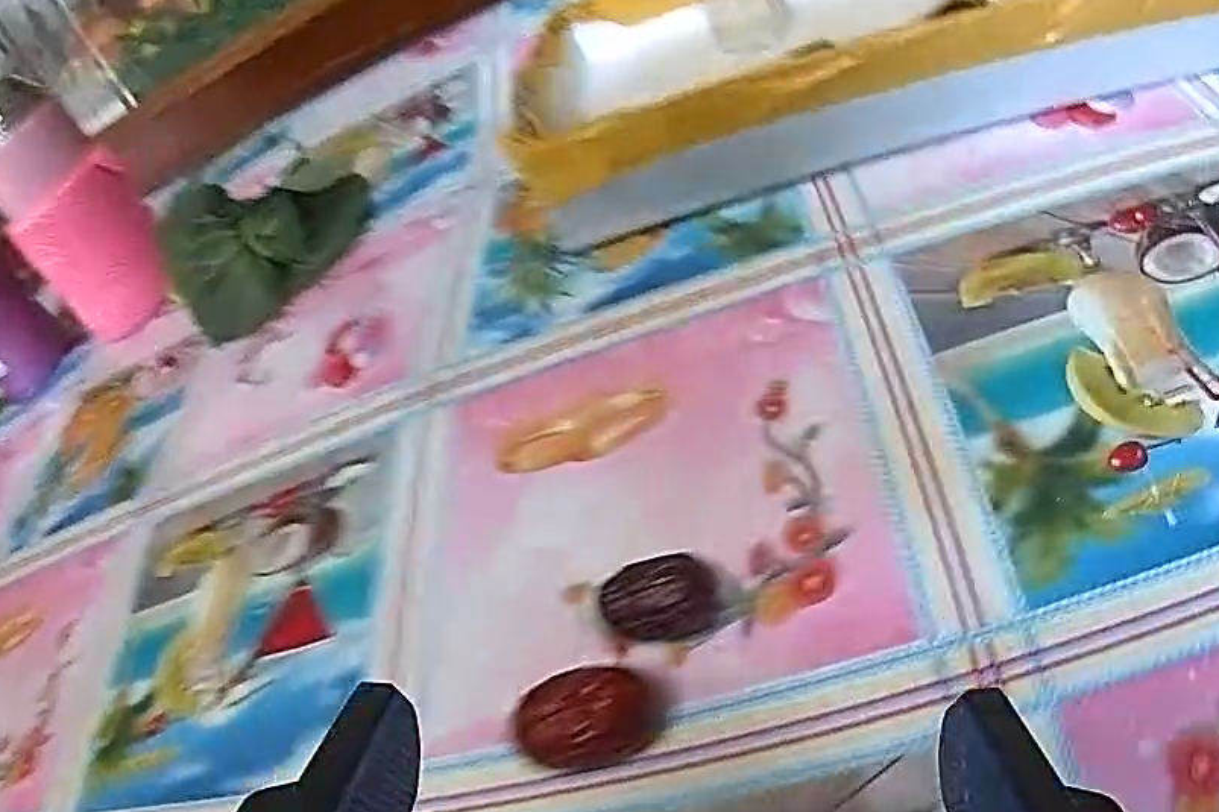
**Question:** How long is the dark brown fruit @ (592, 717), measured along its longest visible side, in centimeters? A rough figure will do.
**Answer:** 3

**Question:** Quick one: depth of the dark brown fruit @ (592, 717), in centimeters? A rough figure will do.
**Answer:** 19

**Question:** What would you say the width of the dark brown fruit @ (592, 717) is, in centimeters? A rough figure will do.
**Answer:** 2

